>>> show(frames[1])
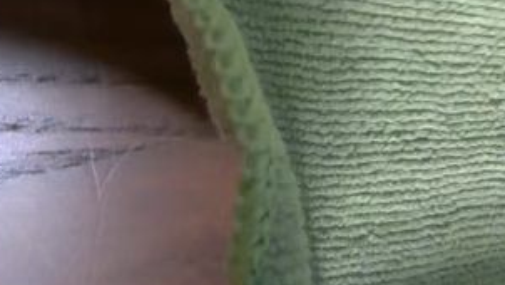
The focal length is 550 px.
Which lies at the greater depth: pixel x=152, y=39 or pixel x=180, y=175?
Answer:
Pixel x=180, y=175
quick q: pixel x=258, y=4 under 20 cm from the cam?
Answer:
Yep
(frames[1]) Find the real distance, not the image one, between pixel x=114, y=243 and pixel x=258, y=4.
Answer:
6.1 cm
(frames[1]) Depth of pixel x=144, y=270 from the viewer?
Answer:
13.0 cm
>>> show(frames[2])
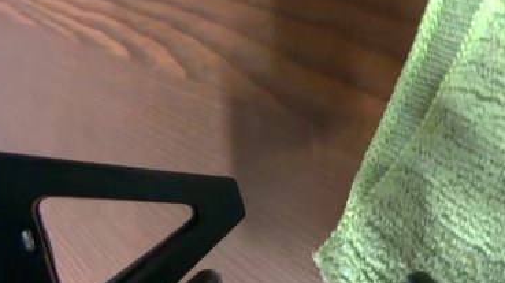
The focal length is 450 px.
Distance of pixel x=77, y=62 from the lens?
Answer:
33.3 cm
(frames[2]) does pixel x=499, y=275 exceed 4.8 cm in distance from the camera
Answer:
Yep
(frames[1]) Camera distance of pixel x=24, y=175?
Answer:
10.2 cm
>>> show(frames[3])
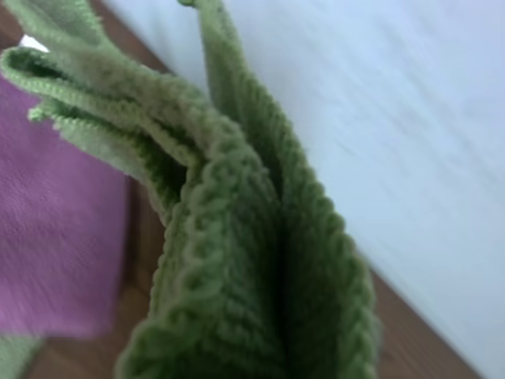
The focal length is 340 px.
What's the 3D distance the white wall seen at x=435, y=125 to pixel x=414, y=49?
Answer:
6.4 cm
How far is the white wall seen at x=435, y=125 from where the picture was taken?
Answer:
26.1 cm
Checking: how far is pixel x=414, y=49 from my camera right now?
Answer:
23.2 cm
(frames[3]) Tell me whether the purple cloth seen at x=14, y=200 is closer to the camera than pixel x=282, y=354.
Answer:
Nope
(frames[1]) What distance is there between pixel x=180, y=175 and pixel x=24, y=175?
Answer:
3.1 cm
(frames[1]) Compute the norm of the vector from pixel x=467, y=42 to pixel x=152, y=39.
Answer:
7.2 cm
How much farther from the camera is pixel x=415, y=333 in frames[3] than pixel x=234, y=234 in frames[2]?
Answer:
19.4 cm
